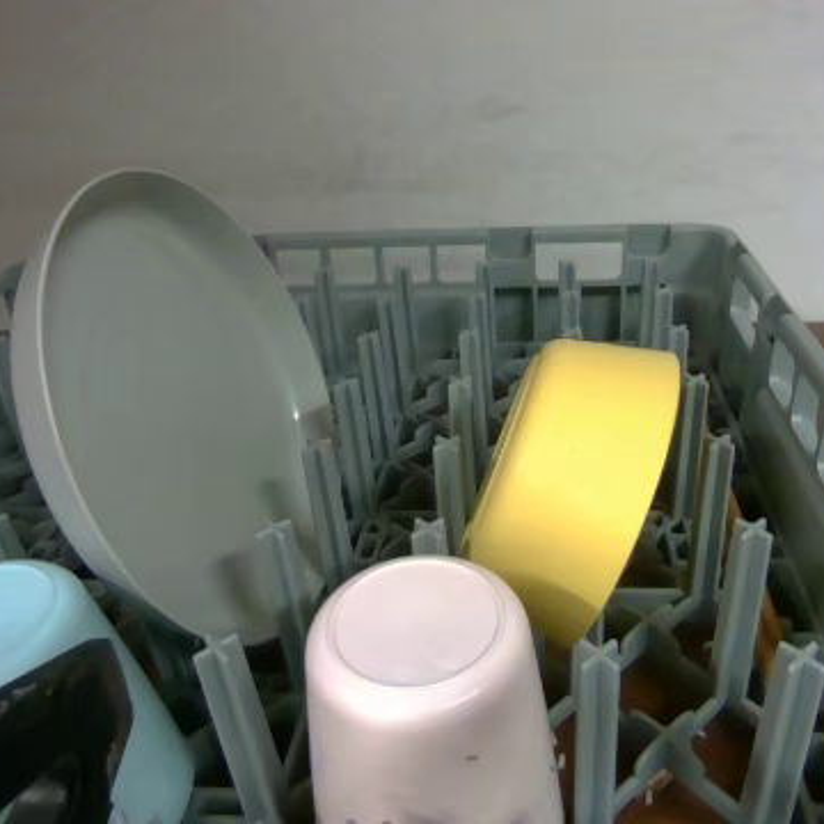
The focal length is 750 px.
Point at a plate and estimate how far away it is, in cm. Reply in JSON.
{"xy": [168, 378], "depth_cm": 28.9}
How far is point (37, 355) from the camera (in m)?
0.205
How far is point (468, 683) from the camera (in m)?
0.174
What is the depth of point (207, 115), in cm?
56.3
